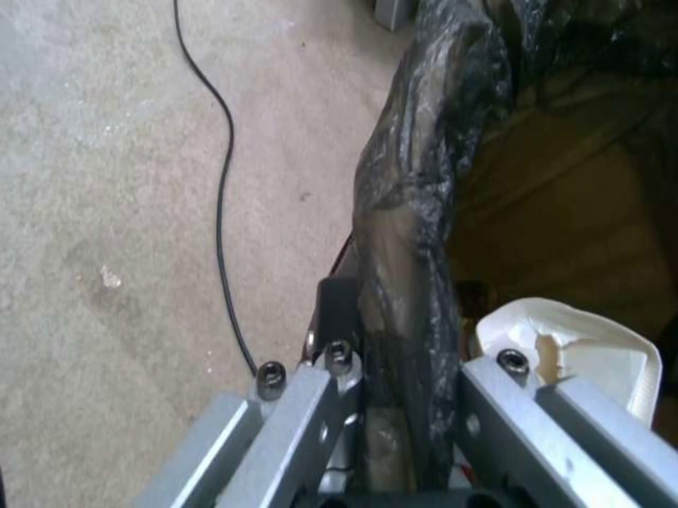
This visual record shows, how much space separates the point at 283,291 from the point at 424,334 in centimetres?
35.9

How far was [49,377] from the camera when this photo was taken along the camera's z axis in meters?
0.35

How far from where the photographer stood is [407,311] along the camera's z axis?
0.310ft

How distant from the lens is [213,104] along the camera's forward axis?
0.53m

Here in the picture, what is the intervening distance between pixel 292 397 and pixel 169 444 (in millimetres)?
330

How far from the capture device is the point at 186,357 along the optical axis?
0.38 metres

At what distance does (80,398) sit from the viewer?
0.34 meters

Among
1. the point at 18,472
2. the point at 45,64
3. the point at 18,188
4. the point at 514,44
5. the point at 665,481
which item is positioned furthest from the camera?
the point at 45,64

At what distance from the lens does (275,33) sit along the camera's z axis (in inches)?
24.64

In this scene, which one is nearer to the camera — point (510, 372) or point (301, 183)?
point (510, 372)

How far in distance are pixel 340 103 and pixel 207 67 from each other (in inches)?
8.75

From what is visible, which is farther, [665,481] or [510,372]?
[510,372]

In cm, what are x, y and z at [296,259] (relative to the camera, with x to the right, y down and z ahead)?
(-5.4, -0.1, 46.1)

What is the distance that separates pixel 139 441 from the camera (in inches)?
13.51

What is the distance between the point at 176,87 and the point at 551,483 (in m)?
0.59

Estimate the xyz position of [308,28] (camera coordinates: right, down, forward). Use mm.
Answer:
(-55, -332, 651)

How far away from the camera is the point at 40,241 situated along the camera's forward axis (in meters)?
0.39

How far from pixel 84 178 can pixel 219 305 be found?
0.22 meters

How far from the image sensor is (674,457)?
0.07 m

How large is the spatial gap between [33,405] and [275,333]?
9.51 inches

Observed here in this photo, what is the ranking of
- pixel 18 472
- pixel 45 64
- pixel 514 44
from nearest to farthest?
pixel 514 44
pixel 18 472
pixel 45 64

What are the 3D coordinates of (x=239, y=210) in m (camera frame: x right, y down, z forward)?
(-0.134, -0.051, 0.469)

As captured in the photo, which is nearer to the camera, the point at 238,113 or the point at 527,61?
the point at 527,61
